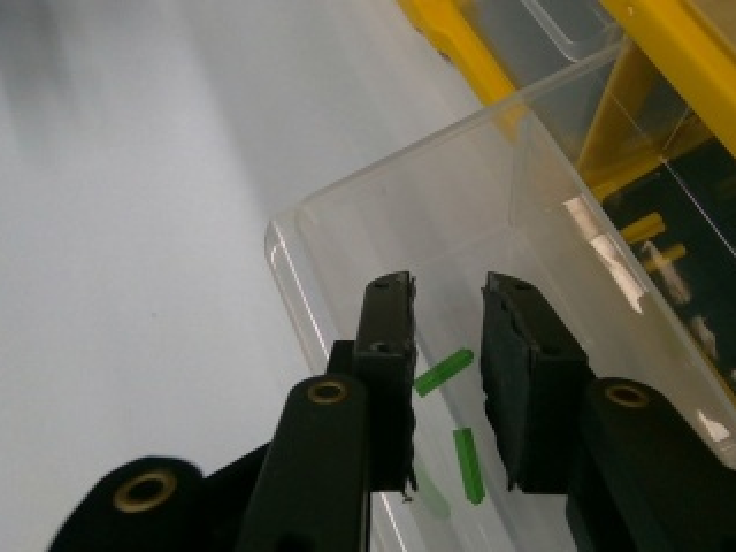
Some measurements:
point <587, 428> depth from viewpoint - 2.6 inches
depth separation point <97, 343> to point <35, 77> - 2.8 inches
true distance point <617, 208> to point <704, 474> - 6.8 inches
